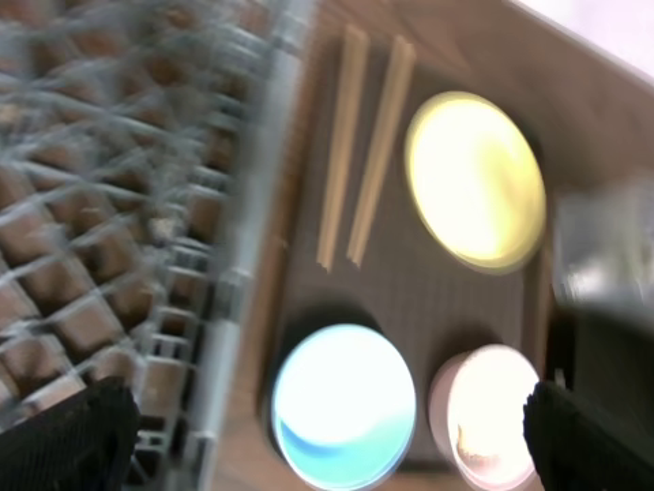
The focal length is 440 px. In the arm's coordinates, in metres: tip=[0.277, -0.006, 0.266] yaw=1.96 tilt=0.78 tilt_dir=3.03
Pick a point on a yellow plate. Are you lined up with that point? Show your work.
Yellow plate: at (473, 176)
Spot straight below the gripper: (173, 355)
Gap right in the picture ≈ 0.301 m
Gap up in the picture ≈ 0.194 m
Picture right, in the arm's axes = (cos(yaw), sin(yaw)) = (cos(1.96), sin(1.96)) = (-0.379, 0.925)
Picture up, in the arm's axes = (-sin(yaw), cos(yaw)) = (-0.925, -0.379)
Move = gap right × picture right + gap up × picture up = 0.301 × (-0.379, 0.925) + 0.194 × (-0.925, -0.379) = (-0.294, 0.205) m
Target = tip + move = (0.277, -0.006) + (-0.294, 0.205) = (-0.017, 0.199) m
Distance to move = √((-0.294)² + 0.205²) = 0.358 m
Lined up (within 0.02 m)? 0.358 ≥ 0.02, so no
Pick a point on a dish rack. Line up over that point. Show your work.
Dish rack: at (89, 113)
Spot straight below the gripper: (173, 355)
Gap right in the picture ≈ -0.076 m
Gap up in the picture ≈ 0.176 m
Picture right, in the arm's axes = (cos(yaw), sin(yaw)) = (cos(1.96), sin(1.96)) = (-0.379, 0.925)
Picture up, in the arm's axes = (-sin(yaw), cos(yaw)) = (-0.925, -0.379)
Move = gap right × picture right + gap up × picture up = -0.076 × (-0.379, 0.925) + 0.176 × (-0.925, -0.379) = (-0.134, -0.137) m
Target = tip + move = (0.277, -0.006) + (-0.134, -0.137) = (0.143, -0.143) m
Distance to move = √((-0.134)² + (-0.137)²) = 0.192 m
Lined up before moving (within 0.02 m)? 0.192 ≥ 0.02, so no
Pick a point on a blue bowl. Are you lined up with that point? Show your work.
Blue bowl: at (344, 394)
Spot straight below the gripper: (173, 355)
Gap right in the picture ≈ 0.145 m
Gap up in the picture ≈ -0.033 m
Picture right, in the arm's axes = (cos(yaw), sin(yaw)) = (cos(1.96), sin(1.96)) = (-0.379, 0.925)
Picture up, in the arm's axes = (-sin(yaw), cos(yaw)) = (-0.925, -0.379)
Move = gap right × picture right + gap up × picture up = 0.145 × (-0.379, 0.925) + (-0.033) × (-0.925, -0.379) = (-0.024, 0.147) m
Target = tip + move = (0.277, -0.006) + (-0.024, 0.147) = (0.253, 0.141) m
Distance to move = √((-0.024)² + 0.147²) = 0.149 m
Lined up (within 0.02 m)? 0.149 ≥ 0.02, so no
